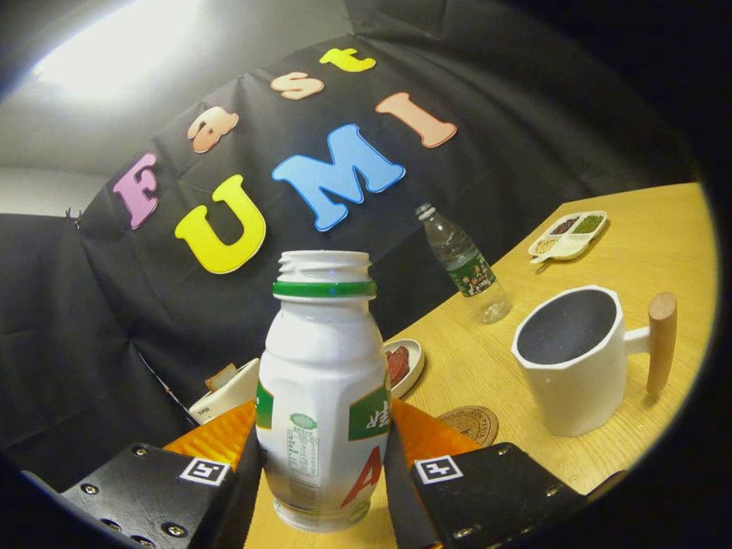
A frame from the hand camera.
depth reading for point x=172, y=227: 781 mm
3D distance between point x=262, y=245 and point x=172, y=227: 379 mm
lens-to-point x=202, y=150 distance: 797 mm
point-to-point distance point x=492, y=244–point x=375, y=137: 564 mm
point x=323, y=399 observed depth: 79 mm
